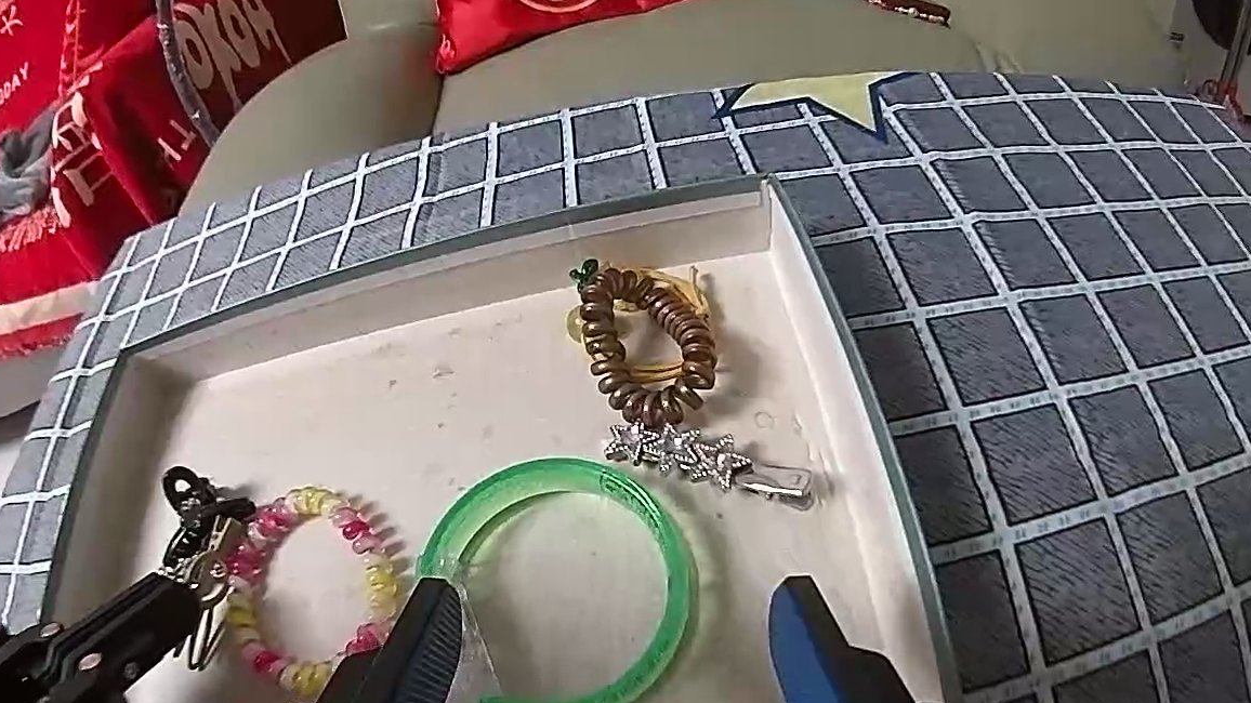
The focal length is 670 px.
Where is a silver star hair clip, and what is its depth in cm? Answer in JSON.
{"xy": [674, 451], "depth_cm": 19.3}
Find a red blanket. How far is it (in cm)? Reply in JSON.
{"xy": [253, 7], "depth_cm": 80.9}
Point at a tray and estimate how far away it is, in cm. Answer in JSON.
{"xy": [392, 383], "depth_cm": 23.8}
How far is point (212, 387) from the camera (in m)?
0.26
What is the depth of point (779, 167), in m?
0.27
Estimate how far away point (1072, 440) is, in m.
0.18
